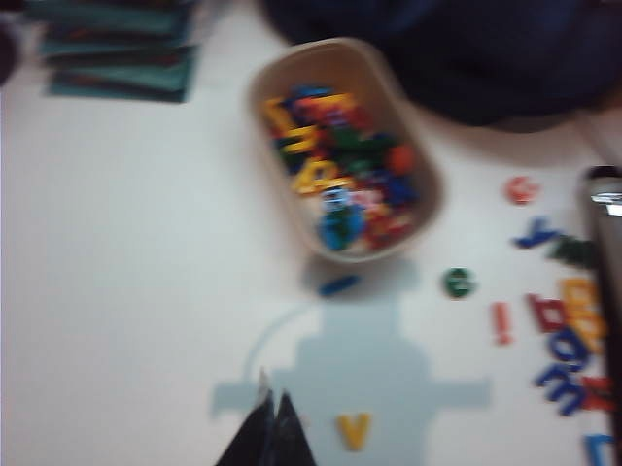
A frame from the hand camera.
Tell me if the surface at (51, 207) is beyond 0.5 meters from the camera. Return a boolean.
Answer: false
0.1 meters — is the surface at (383, 184) closer than that to the camera? Return a boolean.
Answer: false
depth of the surface at (608, 240)
Measure in m. Round it.
Answer: 0.36 meters
Find out if the surface at (491, 37) is farther than 0.5 meters from the camera
Return a boolean.
Answer: false
What is the Euclidean distance between the surface at (608, 240) and the surface at (51, 207)? Measure in m. Round it.
Answer: 0.46 meters
From the camera, how far is the surface at (216, 108)? Measure in m. Round it.
Answer: 0.40 meters
I want to know how far the surface at (336, 302) is from the camera. Measure in m. Round it.
Answer: 0.35 meters
What's the distance to the surface at (289, 146) from the camera position? Measure in m. Round it.
Answer: 0.37 meters
